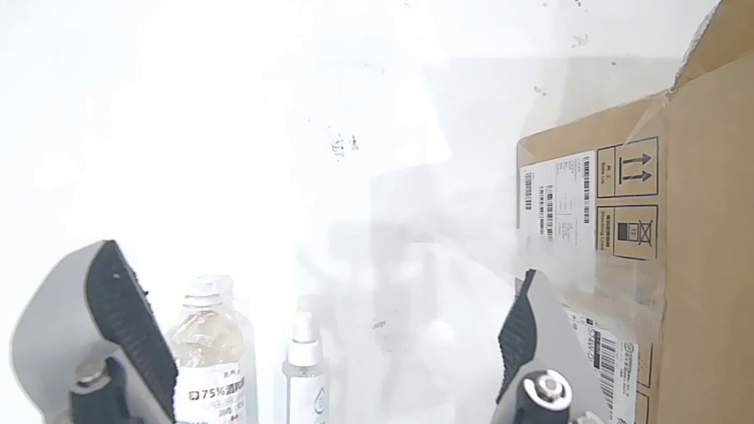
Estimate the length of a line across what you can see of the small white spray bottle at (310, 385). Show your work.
True size ≈ 3.6 cm
Opposite edges: (286, 386), (328, 385)
Size in the image = sqrt((328 - 286)^2 + (386 - 385)^2) = 42 px
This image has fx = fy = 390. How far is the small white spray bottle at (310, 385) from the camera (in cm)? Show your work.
Depth = focal length * true size / size in the image = 390 * 3.6 / 42 = 33.4 cm
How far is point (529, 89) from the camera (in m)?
0.35
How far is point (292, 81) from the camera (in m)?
0.34
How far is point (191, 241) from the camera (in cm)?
34.6
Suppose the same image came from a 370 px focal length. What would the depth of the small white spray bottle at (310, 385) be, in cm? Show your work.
Depth = focal length * true size / size in the image = 370 * 3.6 / 42 = 31.7 cm
